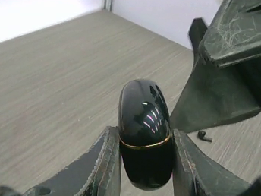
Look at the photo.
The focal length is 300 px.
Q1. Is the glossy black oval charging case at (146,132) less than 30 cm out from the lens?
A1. Yes.

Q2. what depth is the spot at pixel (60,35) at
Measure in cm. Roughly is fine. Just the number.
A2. 80

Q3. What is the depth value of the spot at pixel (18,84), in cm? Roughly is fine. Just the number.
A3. 62

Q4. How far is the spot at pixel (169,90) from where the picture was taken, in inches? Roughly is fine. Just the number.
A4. 27

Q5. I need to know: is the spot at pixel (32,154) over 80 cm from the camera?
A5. No.

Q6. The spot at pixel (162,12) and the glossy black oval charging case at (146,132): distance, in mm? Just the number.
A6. 834

